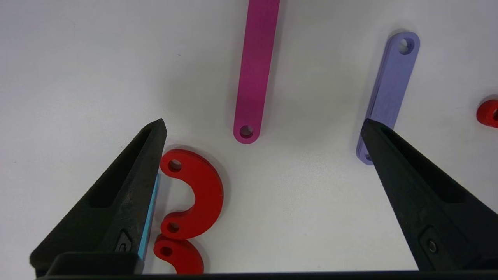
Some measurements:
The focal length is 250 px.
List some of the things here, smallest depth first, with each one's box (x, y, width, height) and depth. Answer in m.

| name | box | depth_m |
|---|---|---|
| magenta flat bar | [233, 0, 47, 144] | 0.149 |
| purple flat bar | [356, 32, 64, 133] | 0.159 |
| red curved piece | [477, 100, 21, 28] | 0.167 |
| red curved piece | [160, 149, 63, 91] | 0.174 |
| red curved piece | [153, 234, 51, 41] | 0.196 |

